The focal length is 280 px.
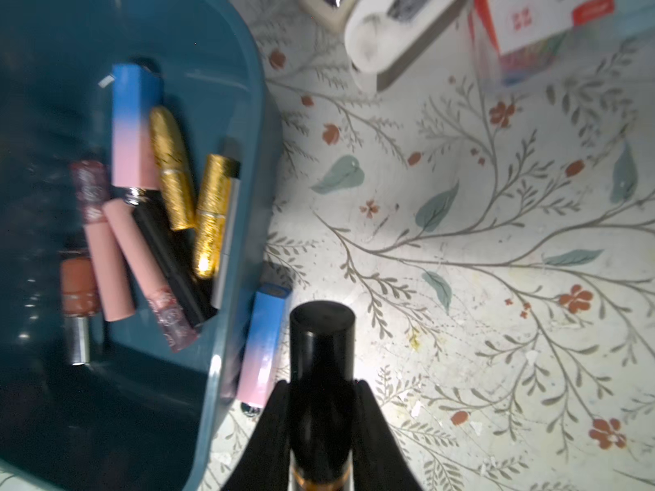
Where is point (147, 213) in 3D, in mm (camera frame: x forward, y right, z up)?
(175, -115, 19)

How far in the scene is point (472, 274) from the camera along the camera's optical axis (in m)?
0.165

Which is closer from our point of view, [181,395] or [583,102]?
[583,102]

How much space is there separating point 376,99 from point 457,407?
18.4 centimetres

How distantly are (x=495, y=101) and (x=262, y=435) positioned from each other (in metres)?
0.184

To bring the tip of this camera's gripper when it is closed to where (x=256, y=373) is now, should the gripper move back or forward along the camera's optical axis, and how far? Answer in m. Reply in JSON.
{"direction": "forward", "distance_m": 0.077}

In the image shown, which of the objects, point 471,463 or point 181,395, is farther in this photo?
point 181,395

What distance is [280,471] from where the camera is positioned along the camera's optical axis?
0.236 ft

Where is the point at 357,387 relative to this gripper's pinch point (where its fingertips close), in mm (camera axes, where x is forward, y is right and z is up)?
(-8, 10, 7)

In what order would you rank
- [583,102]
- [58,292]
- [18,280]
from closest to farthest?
1. [583,102]
2. [18,280]
3. [58,292]

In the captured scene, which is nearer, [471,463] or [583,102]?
[583,102]

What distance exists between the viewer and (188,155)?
0.184 meters

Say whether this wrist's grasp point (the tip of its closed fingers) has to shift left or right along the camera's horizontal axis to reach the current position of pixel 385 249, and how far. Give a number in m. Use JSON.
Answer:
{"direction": "right", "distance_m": 0.036}

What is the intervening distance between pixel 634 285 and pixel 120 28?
304 millimetres

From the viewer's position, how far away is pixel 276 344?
0.170 metres

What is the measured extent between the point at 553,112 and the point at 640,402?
15.9 cm

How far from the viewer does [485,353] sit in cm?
16.9

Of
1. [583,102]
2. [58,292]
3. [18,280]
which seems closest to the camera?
[583,102]

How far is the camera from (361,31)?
136mm

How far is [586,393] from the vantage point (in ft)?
0.531

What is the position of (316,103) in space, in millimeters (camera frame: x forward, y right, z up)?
(169, -7, 82)

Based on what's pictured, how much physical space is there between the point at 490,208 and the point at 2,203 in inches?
10.80

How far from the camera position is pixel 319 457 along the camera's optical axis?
0.078m

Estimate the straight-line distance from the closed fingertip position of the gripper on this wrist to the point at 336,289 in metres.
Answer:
0.087

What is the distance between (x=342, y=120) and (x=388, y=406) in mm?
172

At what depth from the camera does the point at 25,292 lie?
173mm

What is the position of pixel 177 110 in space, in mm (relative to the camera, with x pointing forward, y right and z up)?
(182, -100, 84)
